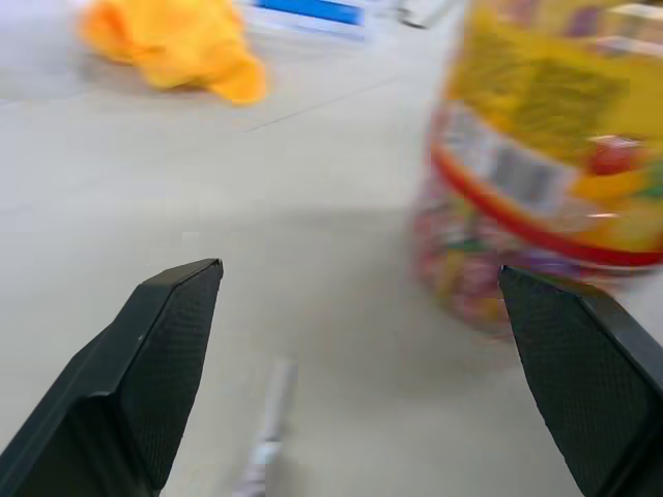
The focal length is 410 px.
[request] What depth would a depth sensor at the camera report for the point at (581, 59)? Roughly is fine.
[reply] around 12 cm
[request] Distance of the point at (122, 434) from the lens? Roughly is fine.
[reply] around 6 cm
[request] Who is nearer to the camera, the point at (494, 176) or the point at (641, 41)?
[reply] the point at (641, 41)
[request] Judge whether the point at (553, 220) lies more than 30 cm away from the camera.
[reply] no
